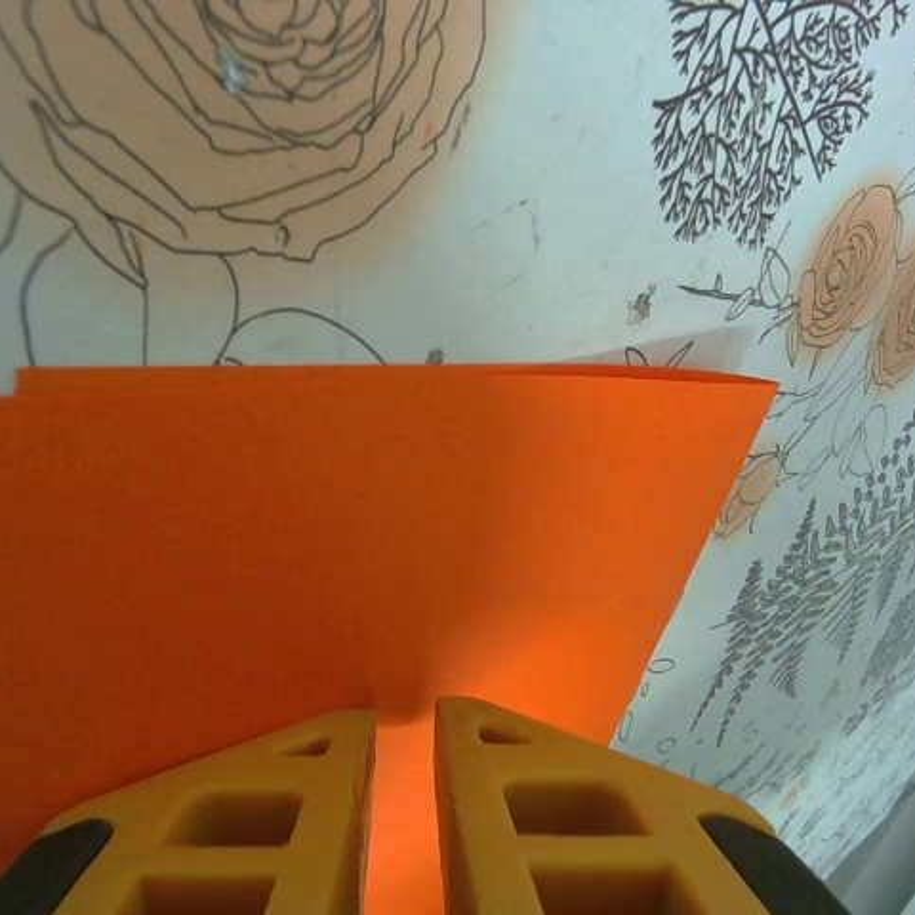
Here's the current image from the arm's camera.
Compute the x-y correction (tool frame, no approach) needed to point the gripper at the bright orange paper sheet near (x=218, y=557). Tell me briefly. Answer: That's 1.7 cm to the left and 3.5 cm up.
